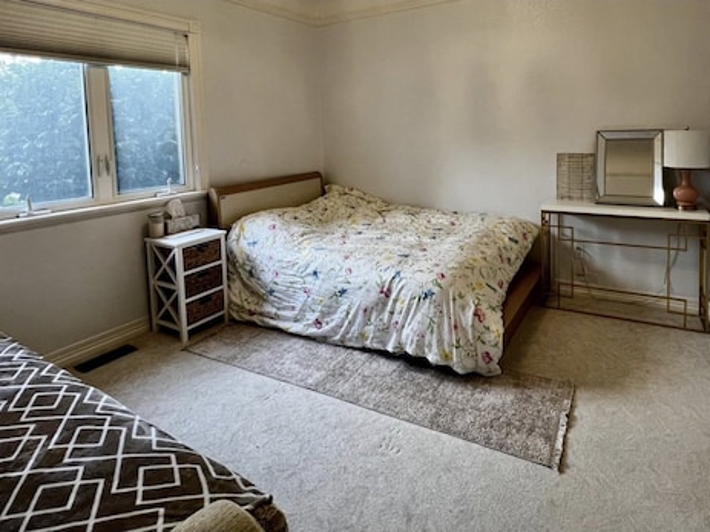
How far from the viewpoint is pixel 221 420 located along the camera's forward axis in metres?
2.60

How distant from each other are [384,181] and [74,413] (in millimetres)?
3604

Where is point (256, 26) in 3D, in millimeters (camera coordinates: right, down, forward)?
(-784, -1939, 4393)

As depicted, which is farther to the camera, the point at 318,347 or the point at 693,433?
the point at 318,347

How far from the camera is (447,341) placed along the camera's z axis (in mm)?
2814

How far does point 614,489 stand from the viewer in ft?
6.24

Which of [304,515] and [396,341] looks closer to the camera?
[304,515]

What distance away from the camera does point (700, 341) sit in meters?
3.12

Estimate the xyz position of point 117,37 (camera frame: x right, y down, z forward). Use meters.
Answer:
(-1.45, -1.41, 3.42)

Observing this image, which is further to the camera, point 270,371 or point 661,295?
point 661,295

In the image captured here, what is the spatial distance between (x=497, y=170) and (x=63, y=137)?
306 cm

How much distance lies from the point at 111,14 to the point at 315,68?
2.07 metres

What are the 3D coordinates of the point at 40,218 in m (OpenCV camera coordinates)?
(-1.74, -0.26, 3.12)

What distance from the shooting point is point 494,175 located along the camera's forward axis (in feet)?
14.2

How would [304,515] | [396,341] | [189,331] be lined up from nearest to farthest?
[304,515] → [396,341] → [189,331]

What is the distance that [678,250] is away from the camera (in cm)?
363

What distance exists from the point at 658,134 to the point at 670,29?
0.70 metres

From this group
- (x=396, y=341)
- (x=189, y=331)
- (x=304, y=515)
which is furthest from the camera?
(x=189, y=331)

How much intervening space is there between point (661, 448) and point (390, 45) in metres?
3.84

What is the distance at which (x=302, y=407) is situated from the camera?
267 centimetres

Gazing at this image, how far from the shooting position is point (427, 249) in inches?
134

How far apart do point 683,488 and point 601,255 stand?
7.90 ft

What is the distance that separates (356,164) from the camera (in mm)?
5085
